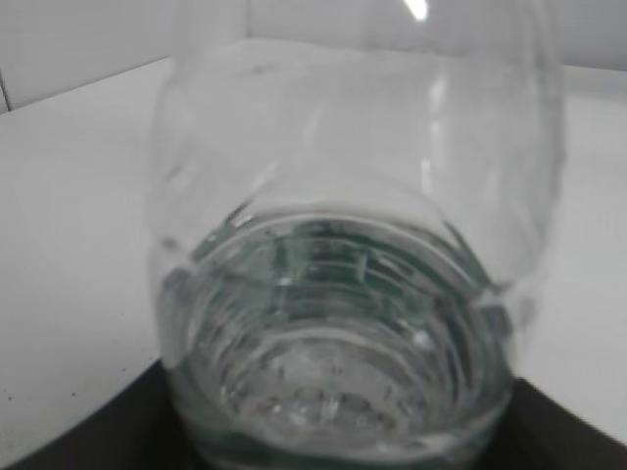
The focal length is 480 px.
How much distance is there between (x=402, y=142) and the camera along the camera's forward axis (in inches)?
14.89

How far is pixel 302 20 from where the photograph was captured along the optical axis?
66.3 cm

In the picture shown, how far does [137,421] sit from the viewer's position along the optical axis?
0.07 meters

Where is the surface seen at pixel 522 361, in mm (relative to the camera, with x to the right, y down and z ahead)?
(78, 53, 181)

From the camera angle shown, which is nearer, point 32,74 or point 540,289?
point 540,289

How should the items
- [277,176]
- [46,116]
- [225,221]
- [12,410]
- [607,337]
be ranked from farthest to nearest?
[46,116]
[277,176]
[225,221]
[607,337]
[12,410]

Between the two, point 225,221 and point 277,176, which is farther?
point 277,176

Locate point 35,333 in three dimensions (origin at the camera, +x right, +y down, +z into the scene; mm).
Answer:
(-106, 44, 186)

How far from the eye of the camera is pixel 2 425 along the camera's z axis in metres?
0.15

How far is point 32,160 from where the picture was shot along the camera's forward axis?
12.57 inches

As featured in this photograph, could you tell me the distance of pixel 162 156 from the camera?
33.7 cm

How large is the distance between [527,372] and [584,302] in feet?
0.18

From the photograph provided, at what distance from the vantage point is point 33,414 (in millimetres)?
155

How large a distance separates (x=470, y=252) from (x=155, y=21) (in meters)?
0.46

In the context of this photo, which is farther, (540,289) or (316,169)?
(316,169)

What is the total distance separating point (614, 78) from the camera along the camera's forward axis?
52.3cm

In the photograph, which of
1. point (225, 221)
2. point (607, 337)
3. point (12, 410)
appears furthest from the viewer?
point (225, 221)

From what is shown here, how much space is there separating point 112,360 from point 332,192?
169 millimetres

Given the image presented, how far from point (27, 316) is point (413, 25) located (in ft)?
1.72

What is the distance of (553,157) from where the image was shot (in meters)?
0.34

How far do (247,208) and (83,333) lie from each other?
0.12 metres

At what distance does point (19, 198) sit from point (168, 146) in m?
0.10

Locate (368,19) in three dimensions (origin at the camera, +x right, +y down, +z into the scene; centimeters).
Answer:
(7.0, -25.5, 61.7)
